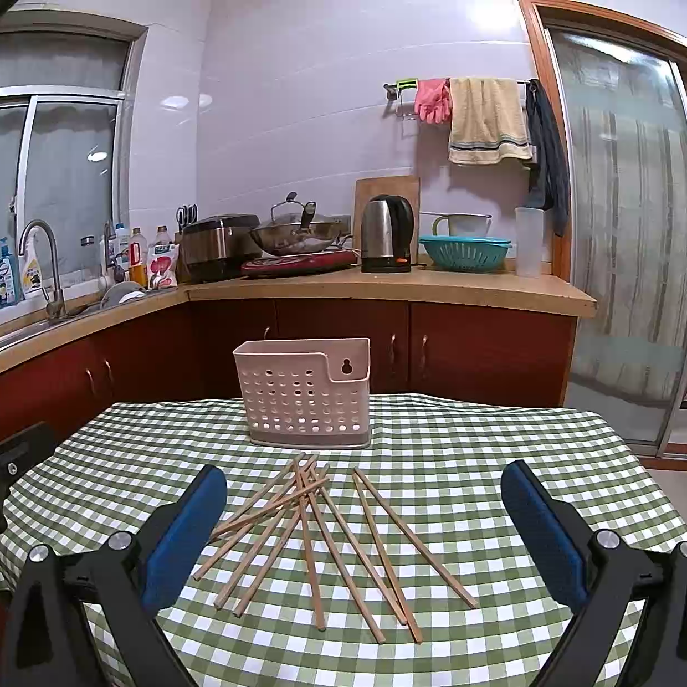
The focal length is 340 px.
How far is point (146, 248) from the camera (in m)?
1.122
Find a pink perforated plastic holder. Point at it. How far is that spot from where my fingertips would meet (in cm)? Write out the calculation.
Where the fingertips would meet: pixel (365, 467), depth ≈ 12.9 cm
Pink perforated plastic holder: pixel (303, 388), depth ≈ 44.3 cm
Forward = object depth − fingertip depth = 44.3 − 12.9 = 31.4 cm
Right of the fingertips ≈ -7.8 cm
Down from the fingertips ≈ -1.8 cm
Total distance = √(forward² + right² + down²) = √(31.4² + (-7.8)² + (-1.8)²) = 32.4 cm
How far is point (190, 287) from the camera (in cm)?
102.7
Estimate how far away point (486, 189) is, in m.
1.035
